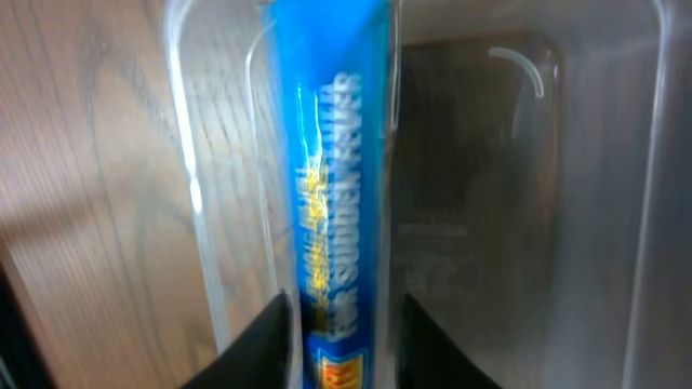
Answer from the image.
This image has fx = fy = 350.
* **distance the surface at (x=494, y=68) to the surface at (x=584, y=284):** 4.6 in
* **d(the surface at (x=193, y=79), the surface at (x=492, y=92)):** 6.2 in
* **camera-to-surface at (x=193, y=79) distance:** 7.7 in
* **true distance the surface at (x=40, y=317) to the surface at (x=574, y=302):** 15.0 in
* **d_depth(the surface at (x=40, y=317), the surface at (x=584, y=284)):** 4.2 in
* **the surface at (x=494, y=68) range from camera:** 6.3 in
